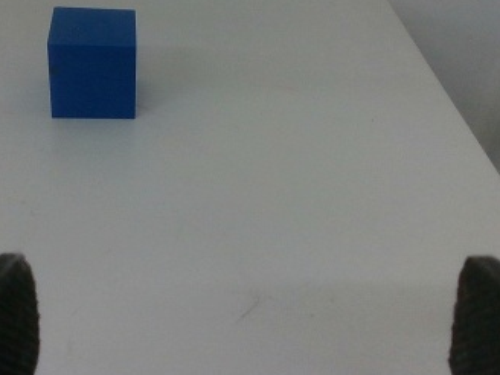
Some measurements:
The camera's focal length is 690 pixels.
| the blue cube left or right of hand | Left |
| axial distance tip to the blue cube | 31 centimetres |
